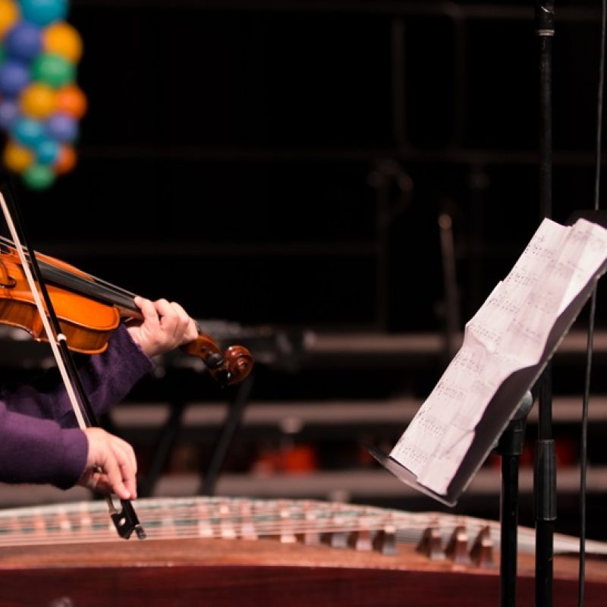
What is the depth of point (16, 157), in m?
7.95
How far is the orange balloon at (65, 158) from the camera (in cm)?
804.7
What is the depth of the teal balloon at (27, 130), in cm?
783.2
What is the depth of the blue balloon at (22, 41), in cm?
762.1
